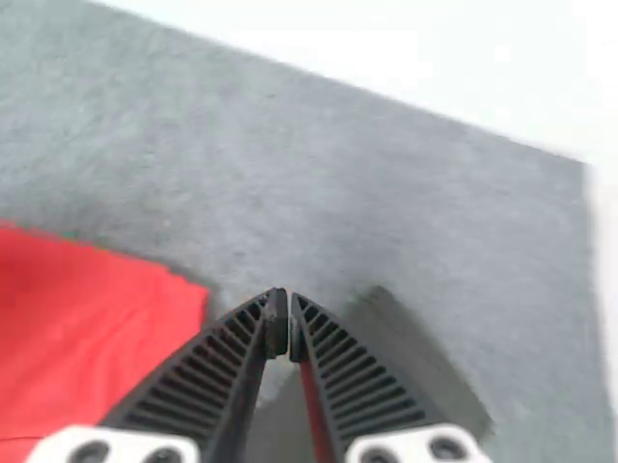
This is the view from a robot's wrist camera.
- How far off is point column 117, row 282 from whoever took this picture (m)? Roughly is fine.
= 0.32
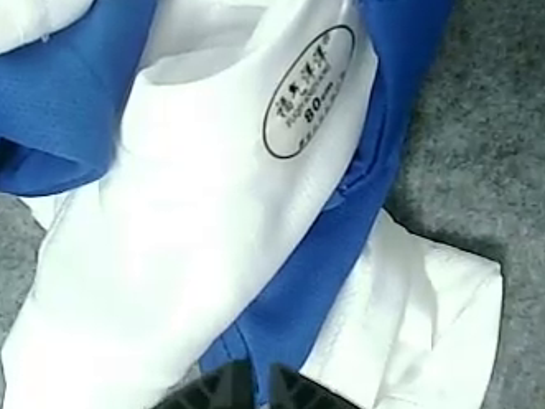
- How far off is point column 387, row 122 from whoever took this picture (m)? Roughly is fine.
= 0.17
